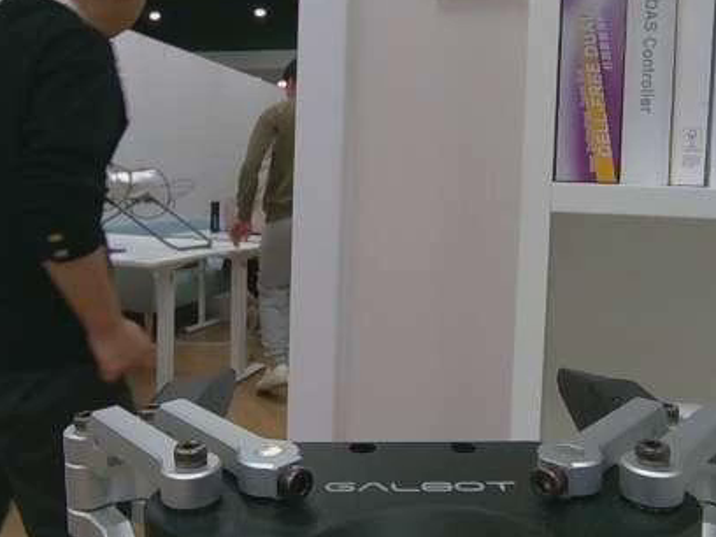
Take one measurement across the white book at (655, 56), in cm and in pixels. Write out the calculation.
Physical size ≈ 3.0 cm
Opposite edges: (626, 56), (673, 57)
Size in the image = √((673 − 626)² + (57 − 56)²) = 47 px
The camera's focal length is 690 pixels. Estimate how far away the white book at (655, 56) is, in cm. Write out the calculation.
Distance from the camera = focal length × physical size ÷ size in the image = 690 × 3.0 ÷ 47 = 44.0 cm
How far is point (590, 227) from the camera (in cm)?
63.7
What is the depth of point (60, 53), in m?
1.15
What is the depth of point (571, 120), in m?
0.47
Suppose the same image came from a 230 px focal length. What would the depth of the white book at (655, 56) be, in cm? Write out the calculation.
Distance from the camera = focal length × physical size ÷ size in the image = 230 × 3.0 ÷ 47 = 14.7 cm
